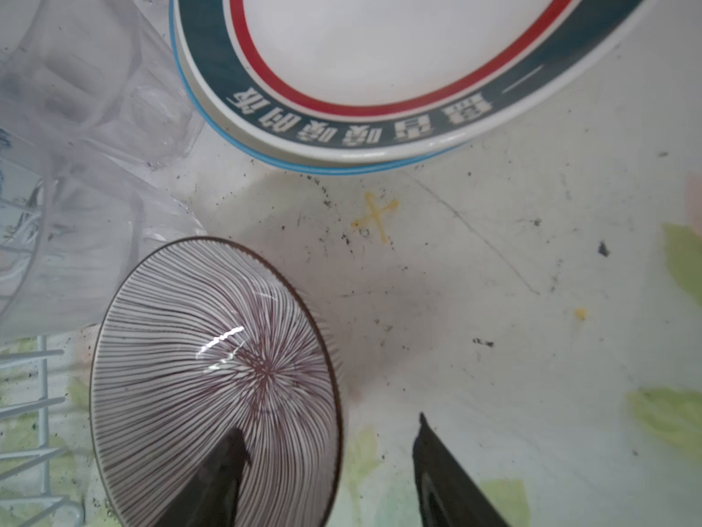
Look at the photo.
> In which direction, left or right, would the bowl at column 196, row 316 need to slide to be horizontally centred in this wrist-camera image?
right
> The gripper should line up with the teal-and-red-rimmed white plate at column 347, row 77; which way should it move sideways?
right
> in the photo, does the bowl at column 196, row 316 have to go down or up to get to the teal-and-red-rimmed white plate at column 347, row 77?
up
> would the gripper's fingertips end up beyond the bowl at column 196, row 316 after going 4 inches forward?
yes
